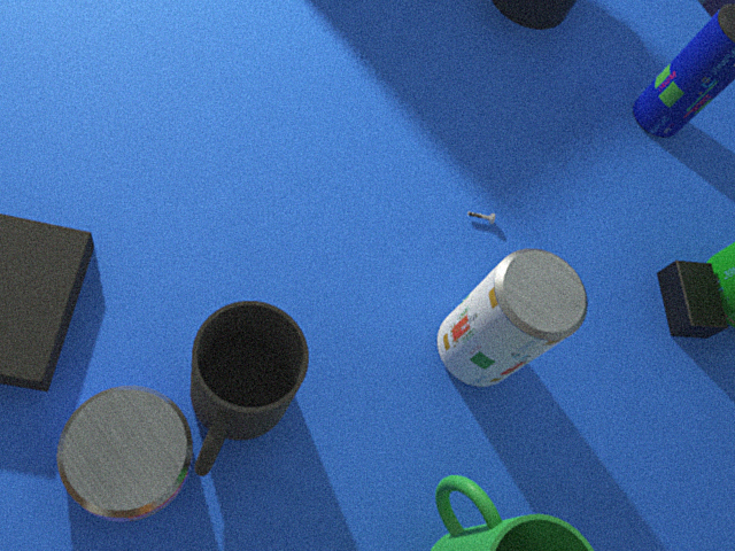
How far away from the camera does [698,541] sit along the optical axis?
54.6 centimetres

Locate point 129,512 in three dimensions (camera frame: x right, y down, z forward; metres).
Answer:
(-0.149, 0.148, 0.424)

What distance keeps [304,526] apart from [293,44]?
0.433 metres

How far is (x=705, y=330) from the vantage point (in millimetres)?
605

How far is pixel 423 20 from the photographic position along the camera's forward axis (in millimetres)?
707

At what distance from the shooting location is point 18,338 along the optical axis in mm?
457

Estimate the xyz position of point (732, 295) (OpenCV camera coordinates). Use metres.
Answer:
(0.315, 0.017, 0.614)

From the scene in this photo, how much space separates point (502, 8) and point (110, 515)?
0.612 m

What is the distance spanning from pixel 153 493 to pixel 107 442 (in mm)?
44

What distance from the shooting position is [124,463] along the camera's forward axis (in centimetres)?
43.3

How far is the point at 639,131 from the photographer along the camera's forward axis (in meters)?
0.714

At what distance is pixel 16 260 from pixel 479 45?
0.487 meters

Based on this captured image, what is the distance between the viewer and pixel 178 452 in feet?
1.457

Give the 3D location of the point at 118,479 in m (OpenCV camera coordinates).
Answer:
(-0.158, 0.129, 0.429)

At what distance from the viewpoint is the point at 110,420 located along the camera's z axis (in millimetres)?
442

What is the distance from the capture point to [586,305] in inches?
18.31
